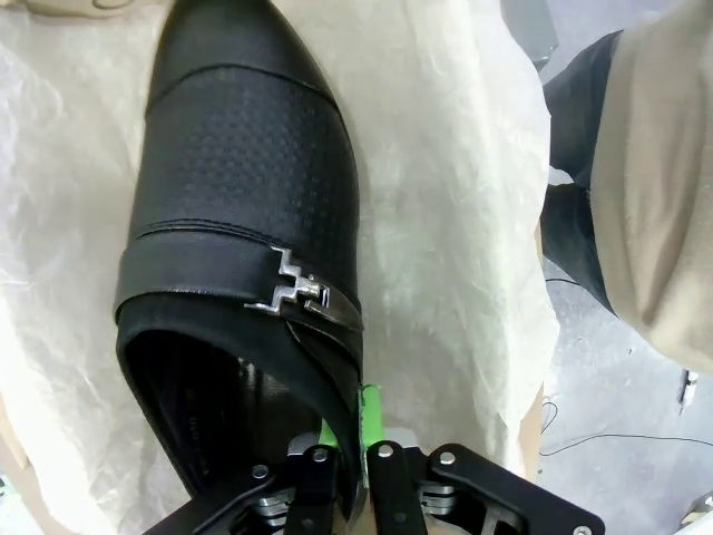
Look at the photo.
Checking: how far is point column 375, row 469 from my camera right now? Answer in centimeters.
About 9.2 centimeters
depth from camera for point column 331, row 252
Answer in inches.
About 4.9 inches
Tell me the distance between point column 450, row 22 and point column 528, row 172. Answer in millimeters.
About 104 millimeters
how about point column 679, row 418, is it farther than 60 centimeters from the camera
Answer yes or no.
Yes
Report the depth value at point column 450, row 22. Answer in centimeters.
About 10.9 centimeters
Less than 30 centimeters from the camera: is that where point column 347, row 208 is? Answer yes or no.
Yes
